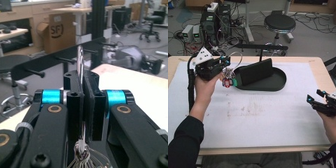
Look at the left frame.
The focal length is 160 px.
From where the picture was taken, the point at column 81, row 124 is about 0.09 meters away.
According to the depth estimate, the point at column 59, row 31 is 2.50 meters from the camera.
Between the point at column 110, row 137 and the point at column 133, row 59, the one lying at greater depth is the point at column 133, row 59.
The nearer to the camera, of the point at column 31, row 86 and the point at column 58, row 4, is the point at column 31, row 86.
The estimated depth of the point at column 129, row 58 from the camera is 1.91 meters.
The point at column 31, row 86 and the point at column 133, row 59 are 1.21 meters apart.
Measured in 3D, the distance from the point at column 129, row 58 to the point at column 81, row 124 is 1.92 meters.
